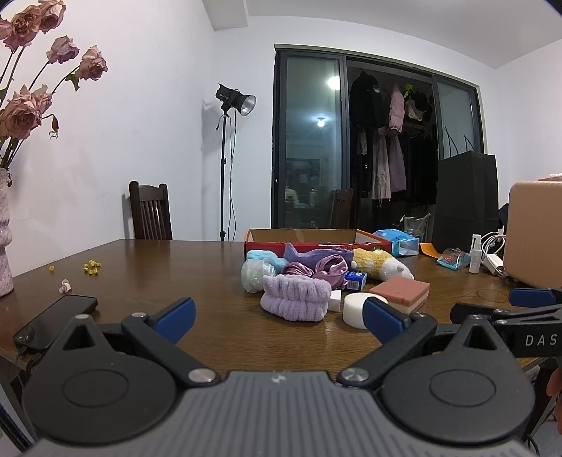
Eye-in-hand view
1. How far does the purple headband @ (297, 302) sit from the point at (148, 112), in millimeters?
1190 mm
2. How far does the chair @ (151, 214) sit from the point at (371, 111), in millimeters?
2565 mm
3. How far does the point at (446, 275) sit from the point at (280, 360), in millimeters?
470 mm
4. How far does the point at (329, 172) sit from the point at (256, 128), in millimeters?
750 mm
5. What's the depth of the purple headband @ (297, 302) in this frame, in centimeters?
33.7 cm
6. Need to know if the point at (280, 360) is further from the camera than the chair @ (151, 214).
no
